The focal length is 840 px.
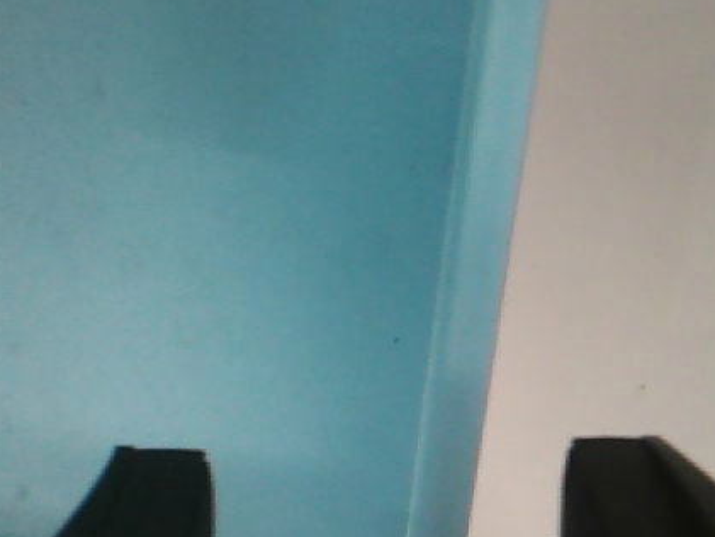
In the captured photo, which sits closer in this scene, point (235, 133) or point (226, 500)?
point (235, 133)

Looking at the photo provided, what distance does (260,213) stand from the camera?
20.4 cm

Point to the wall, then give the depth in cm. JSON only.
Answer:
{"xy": [472, 316], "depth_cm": 15.9}

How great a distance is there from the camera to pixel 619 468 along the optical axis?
0.338 feet

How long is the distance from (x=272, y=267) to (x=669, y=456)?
0.394 ft

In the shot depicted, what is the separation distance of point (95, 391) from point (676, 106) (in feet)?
0.525

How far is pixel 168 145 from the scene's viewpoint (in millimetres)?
197

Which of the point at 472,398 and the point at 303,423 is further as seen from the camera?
the point at 303,423

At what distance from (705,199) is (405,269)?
0.079 m

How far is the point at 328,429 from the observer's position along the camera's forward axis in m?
0.220

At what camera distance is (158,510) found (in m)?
0.097

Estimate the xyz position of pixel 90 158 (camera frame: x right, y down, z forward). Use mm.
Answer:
(-60, -25, 194)

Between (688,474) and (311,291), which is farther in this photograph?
(311,291)

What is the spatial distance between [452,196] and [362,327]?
4.1 cm

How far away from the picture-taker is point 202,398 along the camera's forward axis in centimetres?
20.6

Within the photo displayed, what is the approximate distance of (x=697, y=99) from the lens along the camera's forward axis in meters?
0.209

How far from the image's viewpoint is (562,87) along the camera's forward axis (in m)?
0.212

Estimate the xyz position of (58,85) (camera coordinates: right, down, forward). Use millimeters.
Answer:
(-67, -41, 192)
